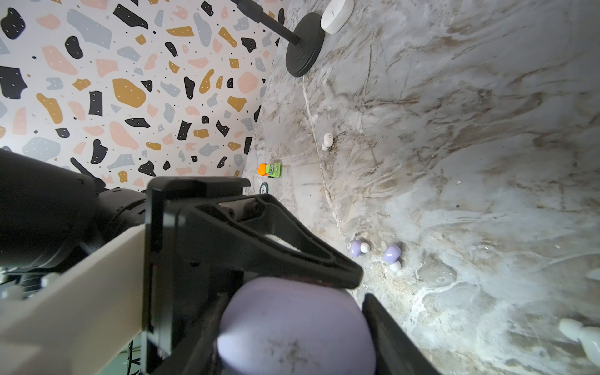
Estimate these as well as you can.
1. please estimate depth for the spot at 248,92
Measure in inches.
25.0
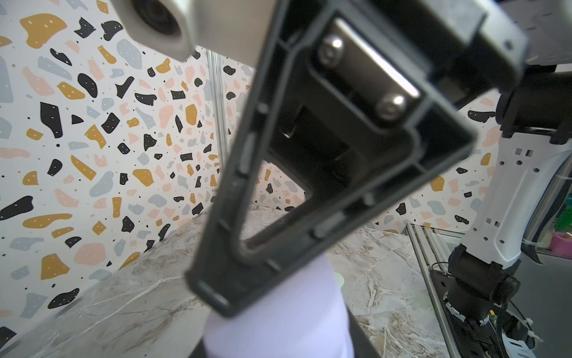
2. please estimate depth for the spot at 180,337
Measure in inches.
14.3
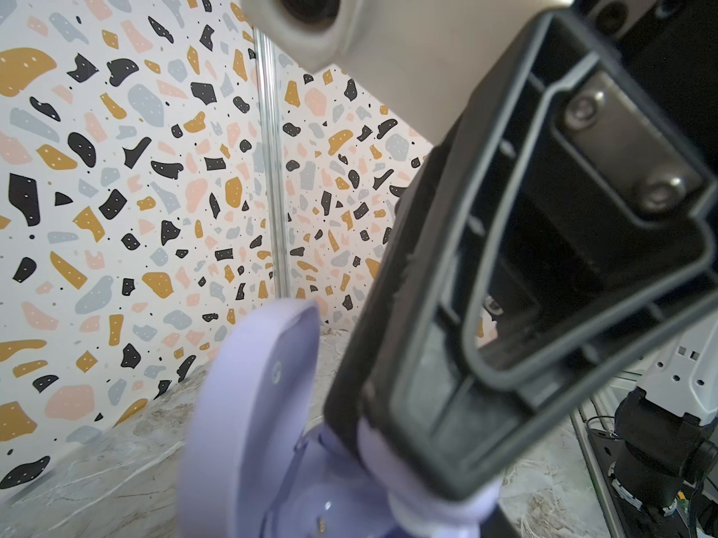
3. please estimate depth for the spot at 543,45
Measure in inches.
2.5
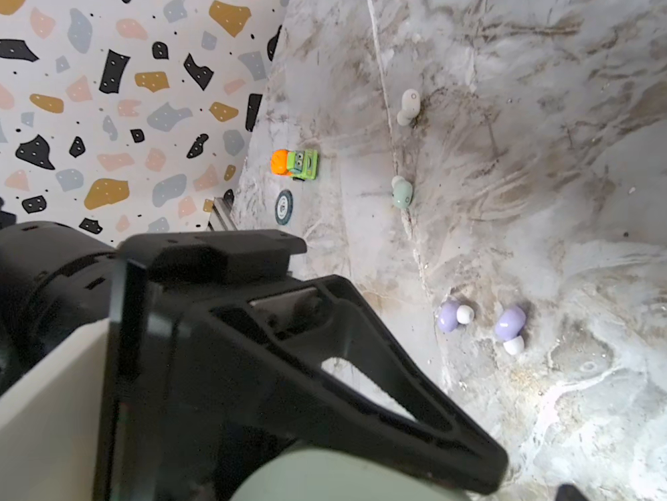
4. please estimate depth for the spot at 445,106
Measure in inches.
13.5
